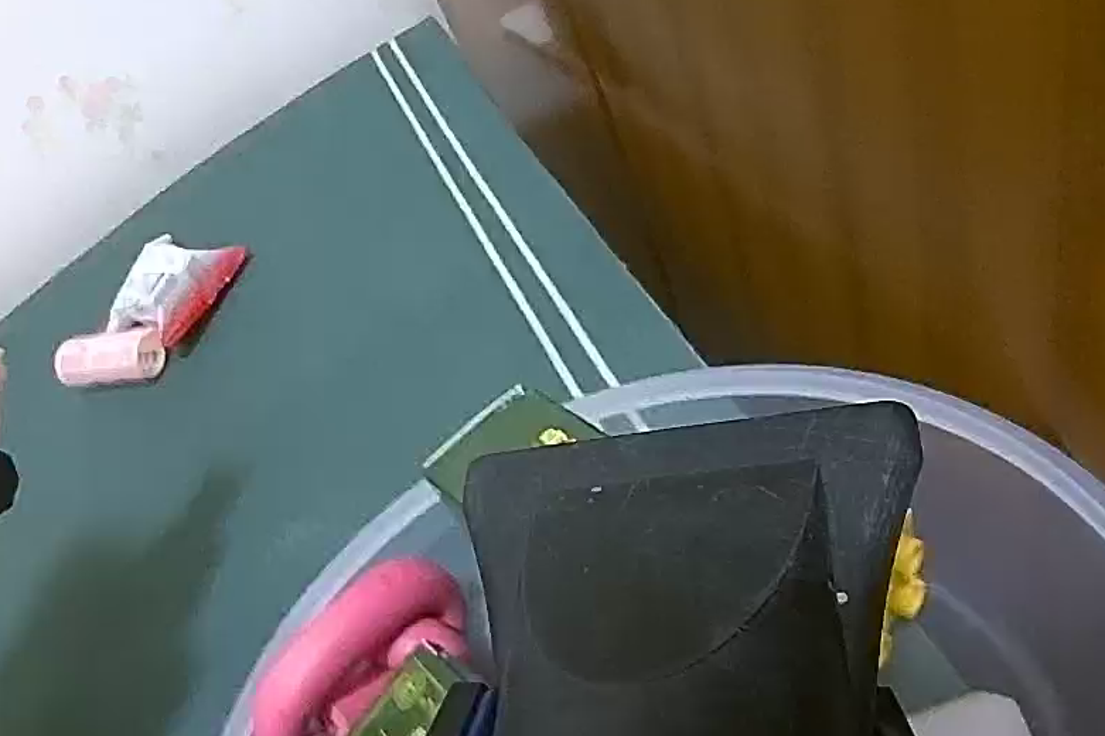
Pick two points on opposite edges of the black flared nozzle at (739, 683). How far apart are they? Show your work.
Real size ≈ 4.5 cm
Endpoints: (496, 688), (878, 681)
Size in pixels = sqrt((878 - 496)^2 + (688 - 681)^2) = 382 px
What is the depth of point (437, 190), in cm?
37.1
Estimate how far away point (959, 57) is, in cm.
14.3
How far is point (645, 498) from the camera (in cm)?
10.9
